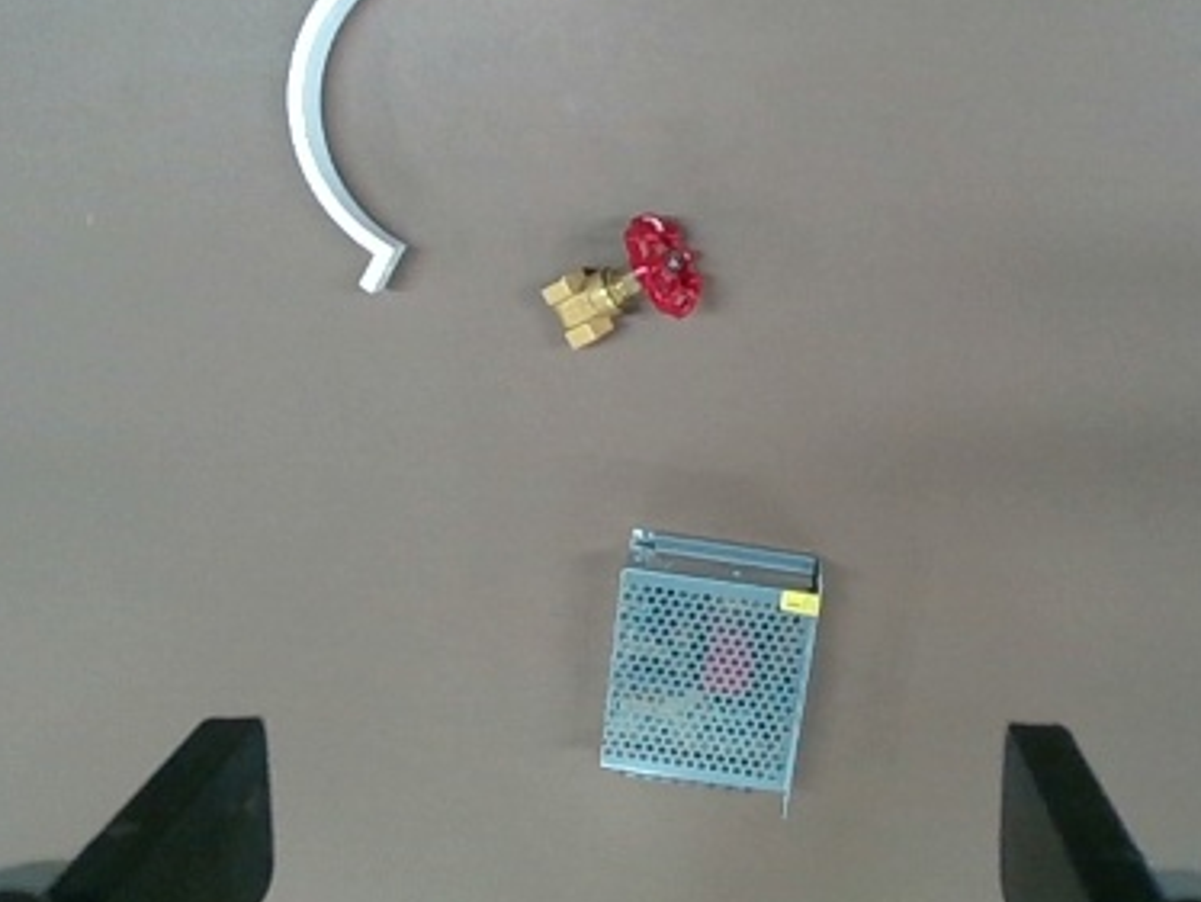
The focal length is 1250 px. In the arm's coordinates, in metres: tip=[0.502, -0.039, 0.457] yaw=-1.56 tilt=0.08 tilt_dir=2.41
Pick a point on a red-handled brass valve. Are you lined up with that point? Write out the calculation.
Red-handled brass valve: at (663, 274)
Where the gripper would land: (741, 311)
Error right in the picture ~ -0.034 m
Error up in the picture ~ 0.024 m
Picture right, in the arm's axes = (cos(yaw), sin(yaw)) = (cos(-1.56), sin(-1.56)) = (0.011, -1.000)
Picture up, in the arm's axes = (-sin(yaw), cos(yaw)) = (1.000, 0.011)
Move = error right * picture right + error up * picture up = -0.034 * (0.011, -1.000) + 0.024 * (1.000, 0.011) = (0.024, 0.034) m
New position = tip + move = (0.502, -0.039) + (0.024, 0.034) = (0.526, -0.005) m
Distance to move = sqrt(0.024**2 + 0.034**2) = 0.042 m
Lined up (within 0.02 m)? 0.042 >= 0.02, so no
